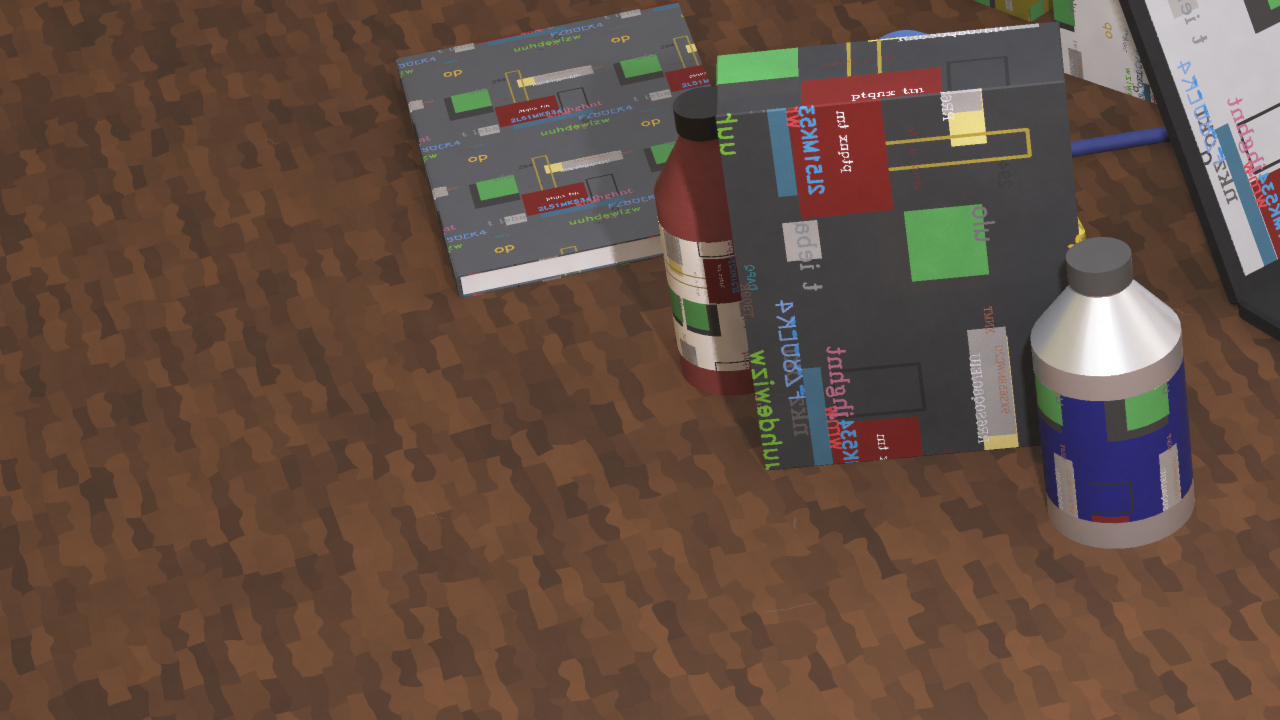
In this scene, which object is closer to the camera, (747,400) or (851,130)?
(851,130)

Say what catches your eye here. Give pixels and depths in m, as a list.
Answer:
- box (897, 237): 2.178 m
- book (551, 144): 2.512 m

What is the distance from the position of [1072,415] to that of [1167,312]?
6.5 cm

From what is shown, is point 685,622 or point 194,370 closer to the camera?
point 685,622

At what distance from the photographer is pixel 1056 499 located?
2172 mm

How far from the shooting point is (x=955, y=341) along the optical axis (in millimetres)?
2210

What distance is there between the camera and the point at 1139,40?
2.280 meters

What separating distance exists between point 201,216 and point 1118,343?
622 millimetres

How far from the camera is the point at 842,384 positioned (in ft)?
7.302

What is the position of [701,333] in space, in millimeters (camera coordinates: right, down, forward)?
(31, -13, 2298)

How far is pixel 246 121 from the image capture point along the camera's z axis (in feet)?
8.544

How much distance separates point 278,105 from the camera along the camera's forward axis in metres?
2.614

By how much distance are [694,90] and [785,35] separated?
13.74 inches

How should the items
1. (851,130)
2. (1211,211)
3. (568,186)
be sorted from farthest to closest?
1. (568,186)
2. (1211,211)
3. (851,130)

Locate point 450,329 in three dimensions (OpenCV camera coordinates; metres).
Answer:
(-0.099, -0.016, 2.398)

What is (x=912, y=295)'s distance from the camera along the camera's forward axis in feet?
7.204

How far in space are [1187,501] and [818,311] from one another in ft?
0.647

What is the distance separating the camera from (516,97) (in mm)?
2559
